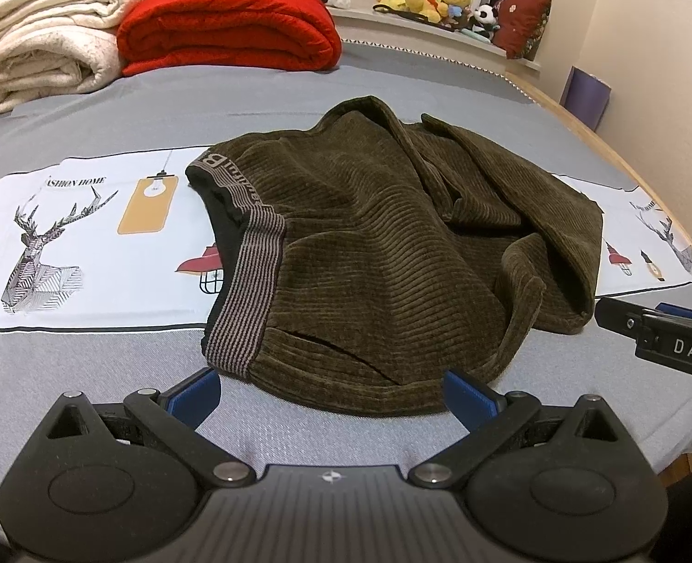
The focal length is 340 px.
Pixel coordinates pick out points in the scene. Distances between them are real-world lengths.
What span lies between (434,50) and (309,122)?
104.1 centimetres

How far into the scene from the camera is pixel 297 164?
405 millimetres

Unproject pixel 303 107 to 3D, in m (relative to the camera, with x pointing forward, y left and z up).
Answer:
(0.588, 0.079, 0.330)

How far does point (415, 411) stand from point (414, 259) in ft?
0.45

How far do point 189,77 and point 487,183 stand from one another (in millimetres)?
679

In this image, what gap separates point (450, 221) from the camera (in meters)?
0.38

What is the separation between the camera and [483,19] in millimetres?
1156

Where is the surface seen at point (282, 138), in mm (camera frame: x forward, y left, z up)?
(463, 91, 208)

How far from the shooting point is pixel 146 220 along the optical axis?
1.114ft

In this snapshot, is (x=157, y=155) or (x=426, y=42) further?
(x=426, y=42)

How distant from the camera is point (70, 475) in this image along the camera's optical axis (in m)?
0.04

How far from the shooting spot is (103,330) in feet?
0.81

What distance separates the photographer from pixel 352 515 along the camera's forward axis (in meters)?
0.05

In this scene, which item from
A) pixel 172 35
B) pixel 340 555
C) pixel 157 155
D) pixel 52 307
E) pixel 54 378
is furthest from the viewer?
pixel 172 35

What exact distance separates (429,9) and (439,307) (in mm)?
1532

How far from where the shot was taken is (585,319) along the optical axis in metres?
0.32

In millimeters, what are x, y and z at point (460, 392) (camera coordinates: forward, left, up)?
(117, -42, -40)

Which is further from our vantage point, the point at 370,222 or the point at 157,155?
the point at 157,155

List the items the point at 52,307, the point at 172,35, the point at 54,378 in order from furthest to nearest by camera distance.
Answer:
1. the point at 172,35
2. the point at 52,307
3. the point at 54,378

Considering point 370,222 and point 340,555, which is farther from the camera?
point 370,222

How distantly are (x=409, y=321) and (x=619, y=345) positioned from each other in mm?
299

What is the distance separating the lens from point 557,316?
1.085 ft

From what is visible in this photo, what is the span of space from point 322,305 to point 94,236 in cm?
27.8
